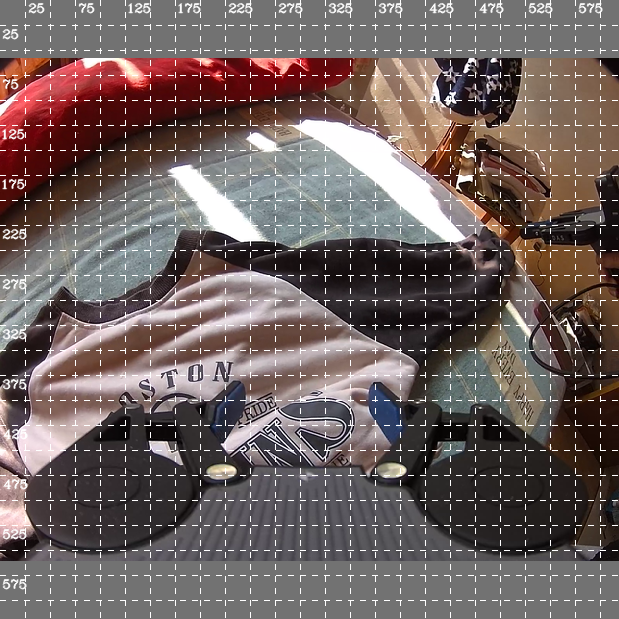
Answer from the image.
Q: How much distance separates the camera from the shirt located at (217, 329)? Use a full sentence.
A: The photo places the shirt located at (217, 329) at a depth of 23.7 cm.
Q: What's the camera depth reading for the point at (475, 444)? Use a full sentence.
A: The point at (475, 444) has a depth from the camera of 6.4 cm.
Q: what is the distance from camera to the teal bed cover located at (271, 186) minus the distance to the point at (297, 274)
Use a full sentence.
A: The additional distance from the camera to the teal bed cover located at (271, 186), beyond the point at (297, 274), is 8.0 cm.
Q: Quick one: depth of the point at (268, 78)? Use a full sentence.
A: The distance between the lens and the point at (268, 78) is 42.6 cm.
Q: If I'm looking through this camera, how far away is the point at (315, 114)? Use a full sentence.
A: Relative to the camera, the point at (315, 114) sits at a depth of 50.2 cm.
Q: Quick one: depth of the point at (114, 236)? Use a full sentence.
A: Along the camera's viewing axis, the point at (114, 236) is 27.6 cm out.
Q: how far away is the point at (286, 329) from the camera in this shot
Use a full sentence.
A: The camera is separated from the point at (286, 329) by 25.8 cm.
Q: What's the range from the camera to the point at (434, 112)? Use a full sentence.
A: The camera's distance to the point at (434, 112) comes out to 109.8 cm.
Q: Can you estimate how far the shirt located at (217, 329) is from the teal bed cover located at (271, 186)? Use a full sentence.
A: The distance from the teal bed cover located at (271, 186) to the shirt located at (217, 329) is 23.1 cm.
